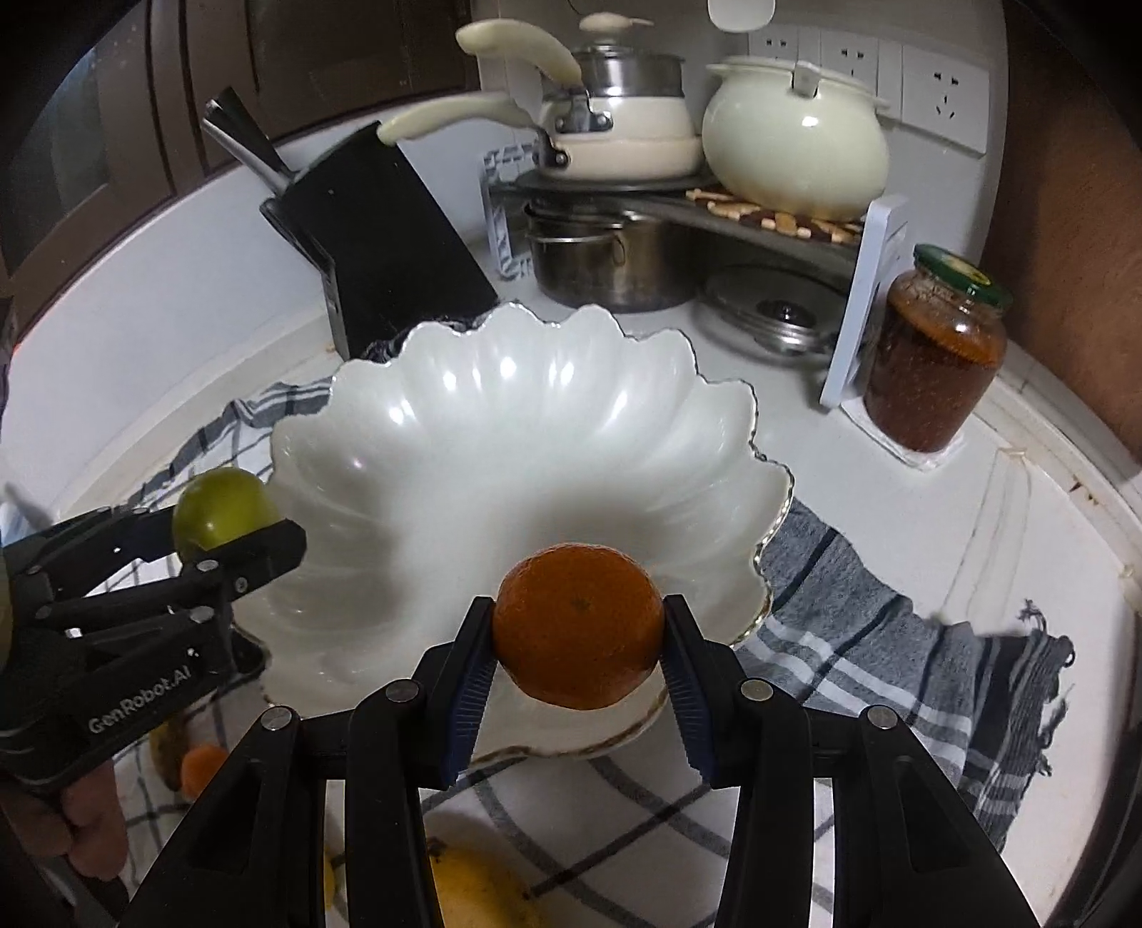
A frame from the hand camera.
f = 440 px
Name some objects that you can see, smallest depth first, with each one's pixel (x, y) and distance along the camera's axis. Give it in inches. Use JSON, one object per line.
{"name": "wooden trivet", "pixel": [717, 200], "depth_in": 11.1}
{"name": "white scalloped bowl", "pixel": [426, 474], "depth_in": 11.2}
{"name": "black knife block", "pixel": [387, 257], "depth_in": 13.1}
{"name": "stainless steel pot", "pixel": [630, 261], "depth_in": 14.7}

